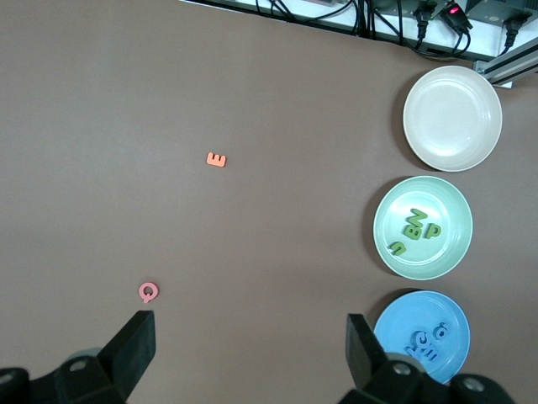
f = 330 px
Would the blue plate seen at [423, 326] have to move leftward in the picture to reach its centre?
yes
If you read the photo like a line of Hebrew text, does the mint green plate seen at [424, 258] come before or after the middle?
before
